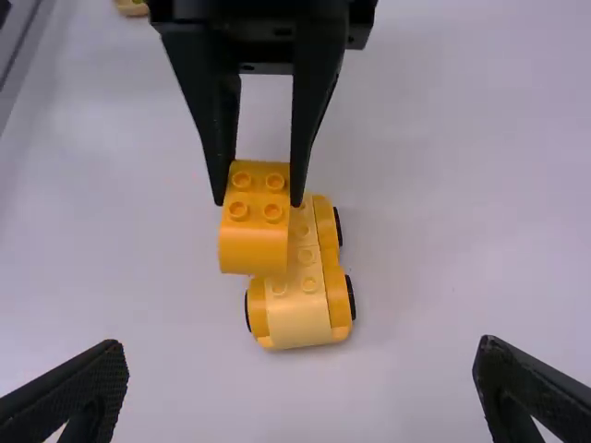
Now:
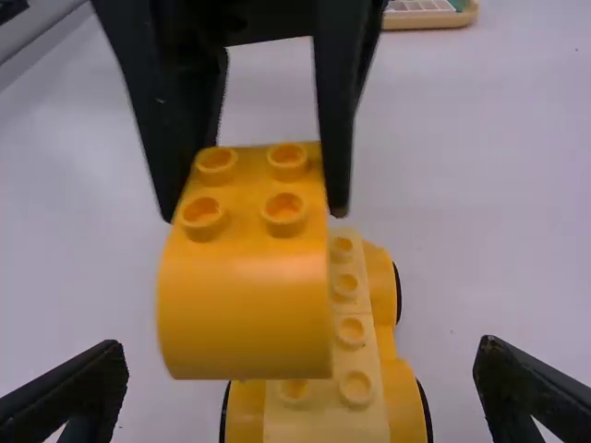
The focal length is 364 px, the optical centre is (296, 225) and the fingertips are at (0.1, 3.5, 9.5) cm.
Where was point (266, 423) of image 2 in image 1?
[267, 305]
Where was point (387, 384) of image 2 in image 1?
[327, 281]
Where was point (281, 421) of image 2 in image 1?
[274, 304]
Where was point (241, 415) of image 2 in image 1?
[254, 302]
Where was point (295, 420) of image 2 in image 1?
[281, 303]
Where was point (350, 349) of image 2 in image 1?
[305, 266]
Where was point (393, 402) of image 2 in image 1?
[330, 289]
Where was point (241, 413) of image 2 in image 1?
[254, 300]
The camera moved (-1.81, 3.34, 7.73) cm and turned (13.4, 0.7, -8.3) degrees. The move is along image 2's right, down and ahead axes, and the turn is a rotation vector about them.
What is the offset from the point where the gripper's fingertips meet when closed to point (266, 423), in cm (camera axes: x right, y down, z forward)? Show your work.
In image 1: (267, 305)
Lens distortion: small, but the point shifts too little to triangulate reliably
Estimated depth ≈ 9.2 cm
Right of the camera = (x − centre x) × depth / focal length = (266 − 296) × 9.2 / 364 = -0.8 cm
Down from the camera = (y − centre y) × depth / focal length = (423 − 225) × 9.2 / 364 = 5.0 cm
Offset = (right, down, depth) − fingertips = (-0.8, 5.0, 9.2) − (0.1, 3.5, 9.5) = (-0.9, 1.5, -0.3) cm
Between the fingers? maybe
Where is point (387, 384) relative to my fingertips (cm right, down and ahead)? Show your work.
In image 1: (327, 281)
Lens distortion: small
Corrected for the turn = (327, 281) rotated by (-13.4, -0.7, 8.3) degrees = (309, 377)
Disparity in x = 309 − 387 = -78 px
Pixels from centre = 309 − 296 = 13 px
Depth = (focal length × move right − pixels from centre × move ahead) / disparity = (364 × (-1.81) − 13 × 7.73) / (-78) = (-658.84 − 100.49) / (-78) = -759.33 / (-78) = 9.7 cm
Right of the camera = (x − centre x) × depth / focal length = (387 − 296) × 9.7 / 364 = 2.4 cm
Down from the camera = (y − centre y) × depth / focal length = (384 − 225) × 9.7 / 364 = 4.2 cm
Offset = (right, down, depth) − fingertips = (2.4, 4.2, 9.7) − (0.1, 3.5, 9.5) = (2.3, 0.7, 0.2) cm
Between the fingers? maybe
